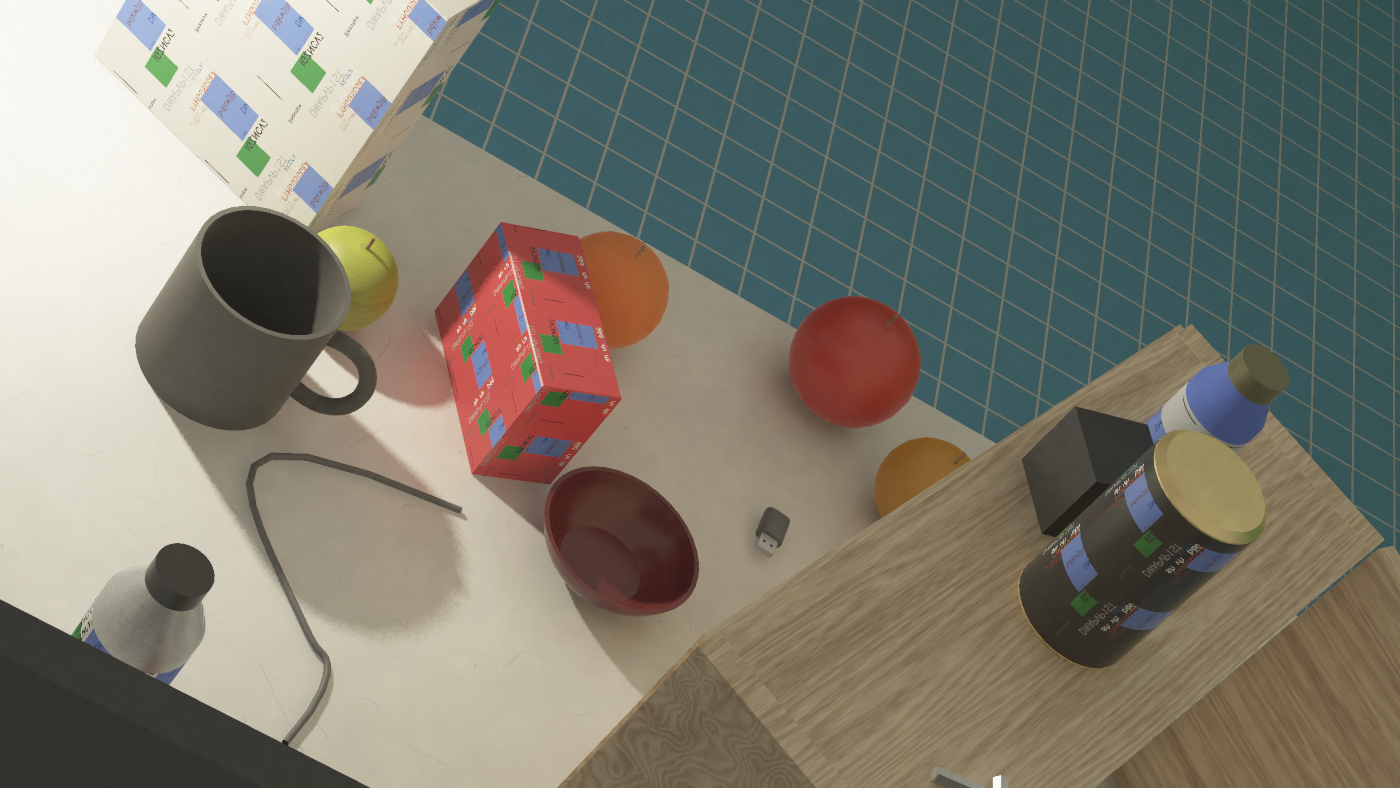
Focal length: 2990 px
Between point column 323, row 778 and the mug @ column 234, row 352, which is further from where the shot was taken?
the mug @ column 234, row 352
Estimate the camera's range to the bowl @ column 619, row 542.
1.75 m
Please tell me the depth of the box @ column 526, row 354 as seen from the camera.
1.69 m
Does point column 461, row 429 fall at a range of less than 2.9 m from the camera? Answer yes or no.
yes
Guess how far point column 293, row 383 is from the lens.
1.64 m
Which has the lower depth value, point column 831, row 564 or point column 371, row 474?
point column 831, row 564
